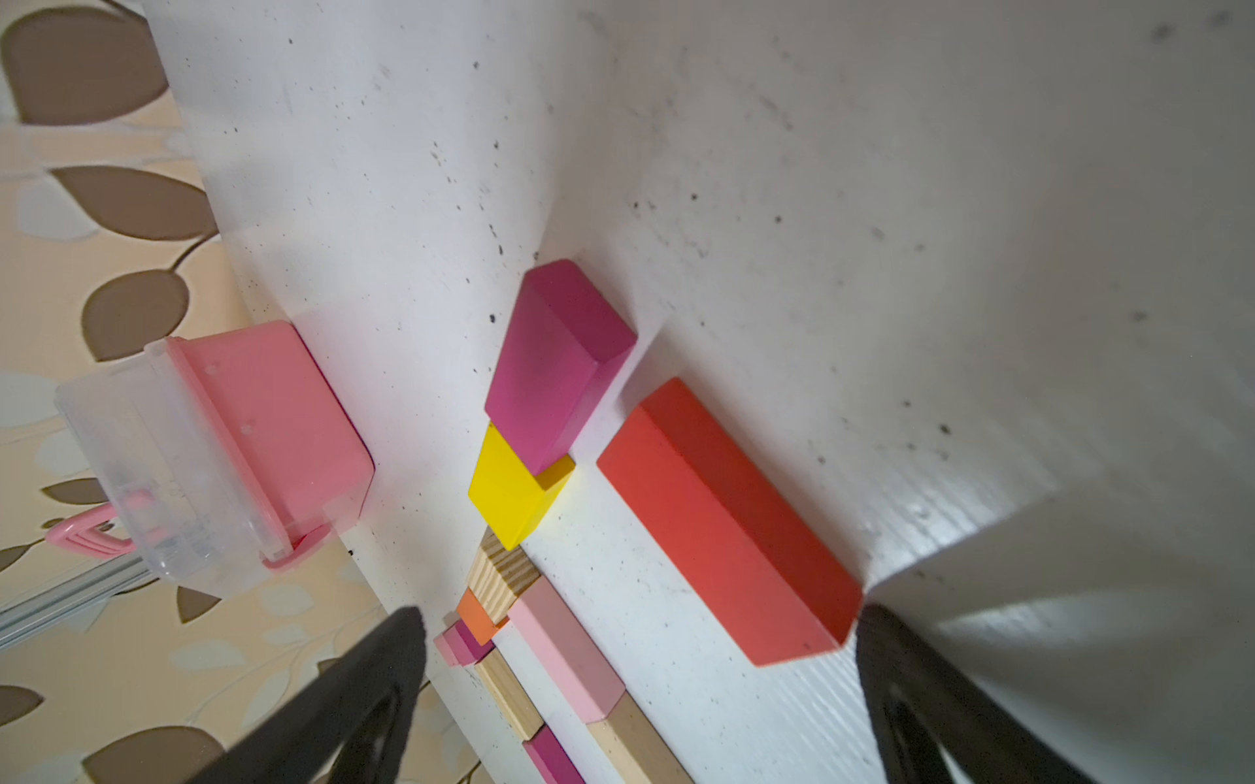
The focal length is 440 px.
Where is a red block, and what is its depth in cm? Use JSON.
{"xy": [782, 594], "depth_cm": 9.1}
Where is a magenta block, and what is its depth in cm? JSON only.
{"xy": [568, 344], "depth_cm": 10.3}
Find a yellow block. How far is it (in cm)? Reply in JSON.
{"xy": [512, 496], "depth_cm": 15.9}
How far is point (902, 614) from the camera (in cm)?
9.2
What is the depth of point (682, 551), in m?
0.105
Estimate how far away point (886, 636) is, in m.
0.089
